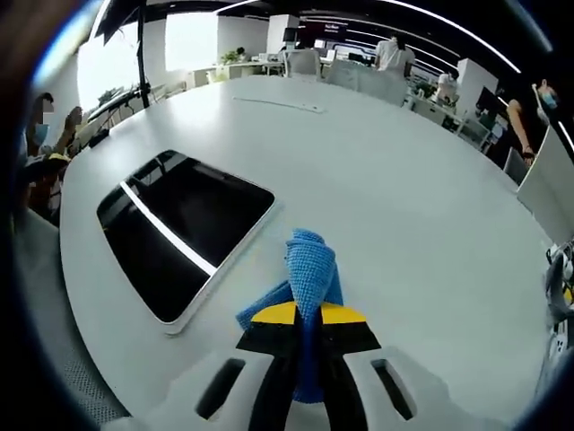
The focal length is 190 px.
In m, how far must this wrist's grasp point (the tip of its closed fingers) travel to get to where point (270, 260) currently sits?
0.042

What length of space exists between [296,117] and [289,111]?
4.5cm

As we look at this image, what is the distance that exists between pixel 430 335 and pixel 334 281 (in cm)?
10.3

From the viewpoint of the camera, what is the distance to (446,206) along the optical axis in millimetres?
219

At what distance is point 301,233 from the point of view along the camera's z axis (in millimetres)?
121

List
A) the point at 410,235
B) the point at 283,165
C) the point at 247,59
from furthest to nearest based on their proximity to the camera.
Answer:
1. the point at 247,59
2. the point at 283,165
3. the point at 410,235

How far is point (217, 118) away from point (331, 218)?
1.143 feet

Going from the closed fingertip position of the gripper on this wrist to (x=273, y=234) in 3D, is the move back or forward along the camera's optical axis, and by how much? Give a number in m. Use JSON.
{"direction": "forward", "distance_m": 0.032}

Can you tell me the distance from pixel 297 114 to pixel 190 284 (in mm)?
395

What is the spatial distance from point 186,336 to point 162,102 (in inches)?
34.66

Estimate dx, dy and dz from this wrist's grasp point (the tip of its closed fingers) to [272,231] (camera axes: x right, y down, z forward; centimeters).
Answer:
(-3.3, -4.4, 3.4)

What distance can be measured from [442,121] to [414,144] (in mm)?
2587

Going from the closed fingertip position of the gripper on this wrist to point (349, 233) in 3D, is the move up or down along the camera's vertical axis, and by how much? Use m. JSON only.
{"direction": "up", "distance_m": 0.041}

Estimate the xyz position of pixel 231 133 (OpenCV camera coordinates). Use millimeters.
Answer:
(-114, -148, 291)

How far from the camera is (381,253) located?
157 millimetres

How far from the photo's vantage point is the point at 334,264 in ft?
0.364

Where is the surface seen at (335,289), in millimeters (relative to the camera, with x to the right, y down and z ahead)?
(25, 46, 114)

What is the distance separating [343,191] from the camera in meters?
0.207

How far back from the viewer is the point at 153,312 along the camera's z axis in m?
0.097

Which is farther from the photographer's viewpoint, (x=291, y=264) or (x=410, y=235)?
(x=410, y=235)

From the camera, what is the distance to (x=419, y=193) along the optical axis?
0.747 ft

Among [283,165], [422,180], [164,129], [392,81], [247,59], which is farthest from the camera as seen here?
[247,59]

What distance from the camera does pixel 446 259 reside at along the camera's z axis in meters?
0.156

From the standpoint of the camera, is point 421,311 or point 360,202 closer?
point 421,311

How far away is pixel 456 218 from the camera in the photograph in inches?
8.02

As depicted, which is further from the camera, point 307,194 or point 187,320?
point 307,194

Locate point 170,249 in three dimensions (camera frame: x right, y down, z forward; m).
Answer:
(-0.109, 0.026, 0.134)
